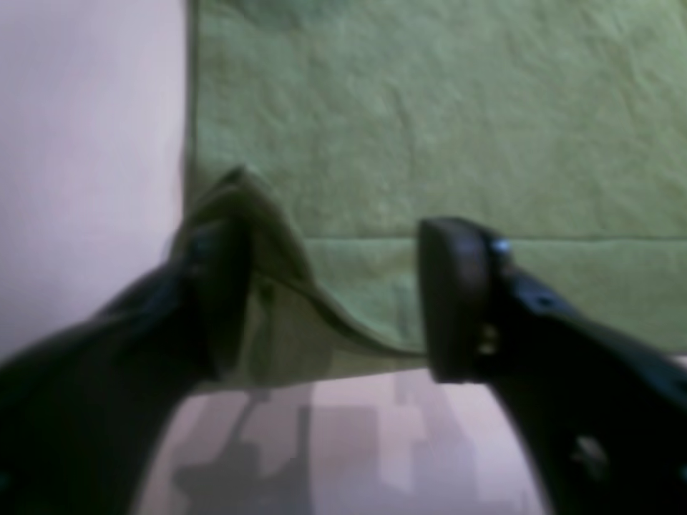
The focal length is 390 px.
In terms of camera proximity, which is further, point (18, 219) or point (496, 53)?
point (496, 53)

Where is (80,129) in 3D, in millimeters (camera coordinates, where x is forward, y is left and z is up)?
(153, 104, 51)

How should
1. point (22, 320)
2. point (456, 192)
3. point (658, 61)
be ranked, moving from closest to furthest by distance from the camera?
1. point (22, 320)
2. point (456, 192)
3. point (658, 61)

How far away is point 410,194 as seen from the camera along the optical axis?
19.1 cm

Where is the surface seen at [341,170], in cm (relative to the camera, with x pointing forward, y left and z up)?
(18.2, 0.1, 4.1)

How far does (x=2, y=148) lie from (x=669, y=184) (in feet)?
1.137

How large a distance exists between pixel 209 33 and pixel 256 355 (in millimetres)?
144

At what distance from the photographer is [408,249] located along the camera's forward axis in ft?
0.609

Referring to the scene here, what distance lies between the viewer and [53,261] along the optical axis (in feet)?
0.468

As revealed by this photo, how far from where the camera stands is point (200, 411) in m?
0.148

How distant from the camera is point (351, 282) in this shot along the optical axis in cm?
17.4

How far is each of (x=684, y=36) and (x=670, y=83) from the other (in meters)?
0.045

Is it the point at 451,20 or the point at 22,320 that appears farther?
the point at 451,20

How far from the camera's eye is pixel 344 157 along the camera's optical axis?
0.603 ft

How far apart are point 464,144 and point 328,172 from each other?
0.258 ft

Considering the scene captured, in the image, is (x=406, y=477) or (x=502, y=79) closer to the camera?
(x=406, y=477)

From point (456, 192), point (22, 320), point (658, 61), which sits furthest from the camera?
point (658, 61)

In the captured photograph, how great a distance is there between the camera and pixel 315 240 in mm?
172

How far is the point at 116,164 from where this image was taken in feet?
0.507

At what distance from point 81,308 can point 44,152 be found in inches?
2.45

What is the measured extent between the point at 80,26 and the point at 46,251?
0.095 metres

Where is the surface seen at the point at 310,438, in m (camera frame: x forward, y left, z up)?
(0.159, 0.014, -0.074)

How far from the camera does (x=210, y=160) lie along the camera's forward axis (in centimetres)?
16.5
